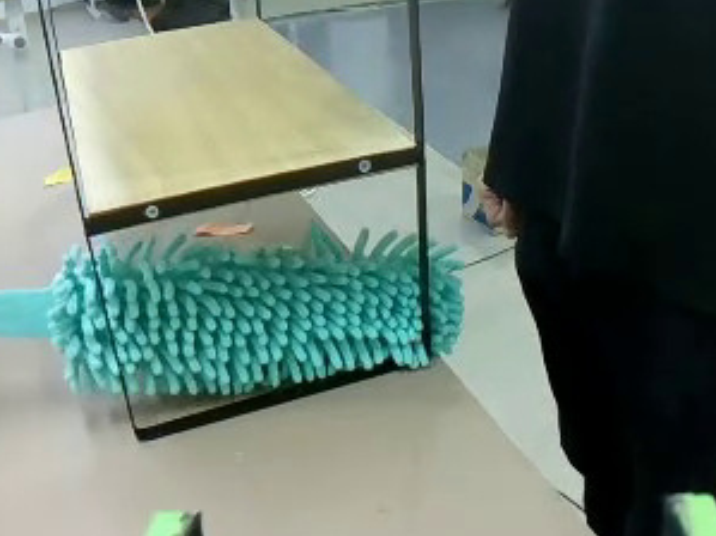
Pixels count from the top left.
<question>Taking depth into account, what's the distance between the duster located at (257, 317) and the shelf located at (223, 108) (m)?</question>
<answer>approximately 0.156 m</answer>
<question>distance camera the shelf located at (223, 108)
Use m.</question>
<answer>approximately 0.607 m</answer>
<question>Judging by depth only, is the duster located at (257, 317) nearer to the viewer than point (369, 520)? Reply YES or NO.</question>
<answer>NO</answer>
<question>point (405, 338) vs point (456, 58), which is further away</question>
<answer>point (456, 58)</answer>
<question>How far is point (372, 405) from me, looking through this camera (m)?</question>
<answer>approximately 0.563 m</answer>
<question>Estimate, in the real 3D scene, the distance from point (350, 453) to point (372, 405). Use m.</question>
<answer>approximately 0.049 m</answer>
<question>which is nearer, point (381, 384) or point (15, 498)</question>
<answer>point (15, 498)</answer>
